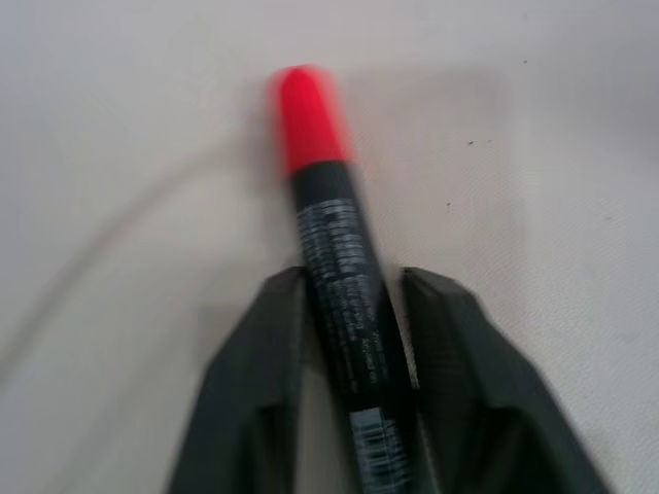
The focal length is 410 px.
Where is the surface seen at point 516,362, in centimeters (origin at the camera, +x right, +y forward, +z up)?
(3.0, 6.4, -1.8)

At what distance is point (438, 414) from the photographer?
7.2 centimetres

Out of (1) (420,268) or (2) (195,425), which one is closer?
(2) (195,425)

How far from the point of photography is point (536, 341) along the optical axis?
0.094 metres

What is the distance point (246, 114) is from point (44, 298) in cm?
6.8

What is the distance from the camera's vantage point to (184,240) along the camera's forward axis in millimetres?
101

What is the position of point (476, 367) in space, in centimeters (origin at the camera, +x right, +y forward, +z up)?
(2.3, 6.3, -1.9)

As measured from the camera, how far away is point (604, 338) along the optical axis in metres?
0.092

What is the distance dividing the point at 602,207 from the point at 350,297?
0.223 feet

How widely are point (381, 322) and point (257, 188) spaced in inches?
1.85

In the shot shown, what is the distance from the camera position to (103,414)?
90 mm

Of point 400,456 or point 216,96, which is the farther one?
point 216,96

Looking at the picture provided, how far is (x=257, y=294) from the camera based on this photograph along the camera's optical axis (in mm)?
77

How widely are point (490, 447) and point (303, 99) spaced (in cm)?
8.2

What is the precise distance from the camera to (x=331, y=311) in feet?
0.280

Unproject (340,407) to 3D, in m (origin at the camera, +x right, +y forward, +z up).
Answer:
(0.002, 0.082, -0.032)

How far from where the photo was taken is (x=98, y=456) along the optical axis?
0.088 metres

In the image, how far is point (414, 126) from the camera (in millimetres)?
107

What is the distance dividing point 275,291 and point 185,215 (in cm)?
4.0

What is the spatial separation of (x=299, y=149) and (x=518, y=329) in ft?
0.220

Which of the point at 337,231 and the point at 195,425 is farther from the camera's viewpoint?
the point at 337,231
